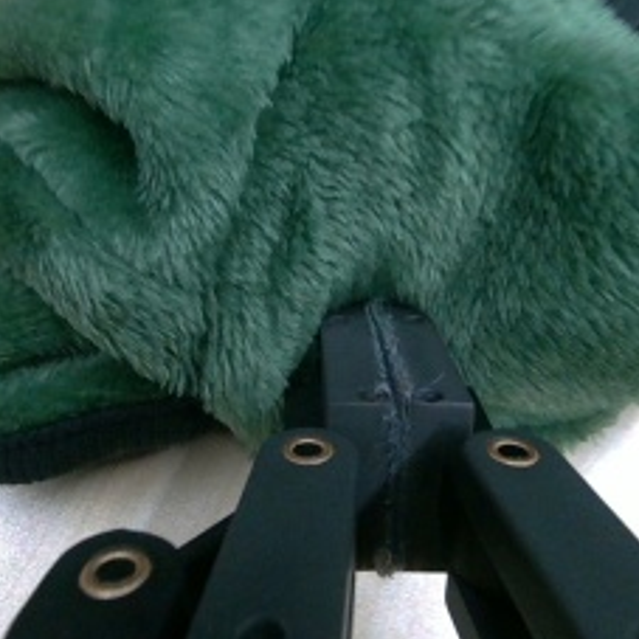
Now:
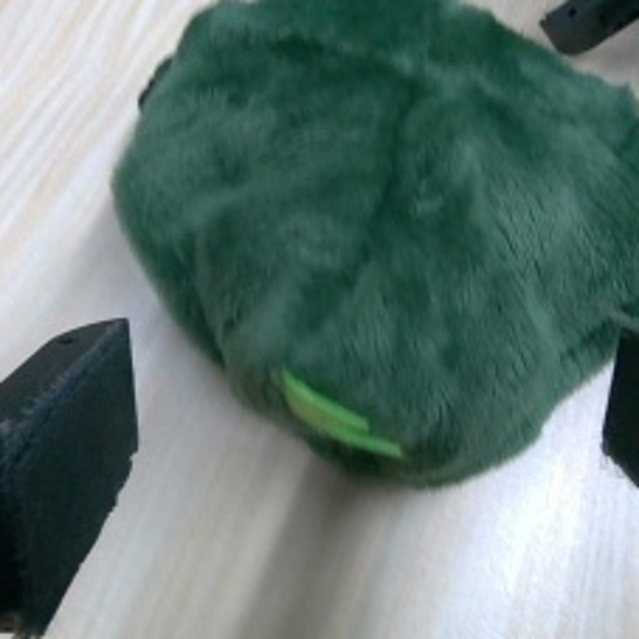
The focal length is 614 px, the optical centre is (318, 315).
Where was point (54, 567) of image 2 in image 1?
on the gripper
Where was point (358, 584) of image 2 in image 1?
out of view
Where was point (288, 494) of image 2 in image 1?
hidden
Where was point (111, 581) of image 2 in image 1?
out of view
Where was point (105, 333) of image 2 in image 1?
on the gripper
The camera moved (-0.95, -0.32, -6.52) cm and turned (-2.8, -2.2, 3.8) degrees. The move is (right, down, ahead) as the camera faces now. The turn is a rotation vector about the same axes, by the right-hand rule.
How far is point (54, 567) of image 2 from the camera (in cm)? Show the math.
Match in image 1: it moves with the camera, so can't triangulate
Depth ~ 7.4 cm
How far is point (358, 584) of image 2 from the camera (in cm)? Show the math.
Match in image 1: out of view, so can't triangulate
Depth ~ 16.4 cm
